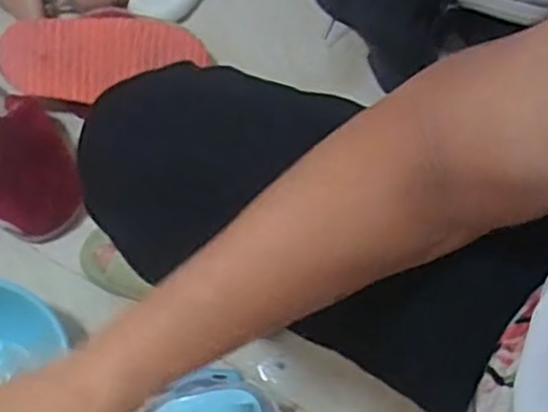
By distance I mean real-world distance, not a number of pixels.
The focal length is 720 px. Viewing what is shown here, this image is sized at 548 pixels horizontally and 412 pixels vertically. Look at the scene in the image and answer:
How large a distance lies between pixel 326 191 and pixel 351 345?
0.16 m

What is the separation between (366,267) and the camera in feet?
1.17

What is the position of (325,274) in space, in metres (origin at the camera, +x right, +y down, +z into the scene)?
(0.025, 0.034, 0.348)

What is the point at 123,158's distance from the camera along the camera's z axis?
458mm

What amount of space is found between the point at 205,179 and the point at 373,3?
535 mm

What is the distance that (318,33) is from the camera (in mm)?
992

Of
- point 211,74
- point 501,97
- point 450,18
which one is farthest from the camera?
point 450,18

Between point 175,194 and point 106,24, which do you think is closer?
point 175,194

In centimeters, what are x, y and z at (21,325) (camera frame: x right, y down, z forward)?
(-28.0, 13.5, 82.1)

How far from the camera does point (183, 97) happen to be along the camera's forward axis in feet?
1.48

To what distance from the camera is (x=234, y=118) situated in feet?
1.48

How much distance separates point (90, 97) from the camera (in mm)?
938

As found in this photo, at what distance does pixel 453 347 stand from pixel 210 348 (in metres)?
0.20

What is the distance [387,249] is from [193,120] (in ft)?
0.52

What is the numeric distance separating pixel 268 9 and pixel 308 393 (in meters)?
0.50

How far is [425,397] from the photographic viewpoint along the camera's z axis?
490 mm

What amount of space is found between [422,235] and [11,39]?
72.5 cm

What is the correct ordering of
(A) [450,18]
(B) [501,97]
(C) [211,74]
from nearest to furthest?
(B) [501,97] < (C) [211,74] < (A) [450,18]

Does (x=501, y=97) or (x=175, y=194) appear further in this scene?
(x=175, y=194)

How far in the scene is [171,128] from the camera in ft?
1.49

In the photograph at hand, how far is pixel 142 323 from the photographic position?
31.4 centimetres

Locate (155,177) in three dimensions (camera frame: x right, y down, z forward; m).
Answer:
(-0.072, -0.016, 0.460)
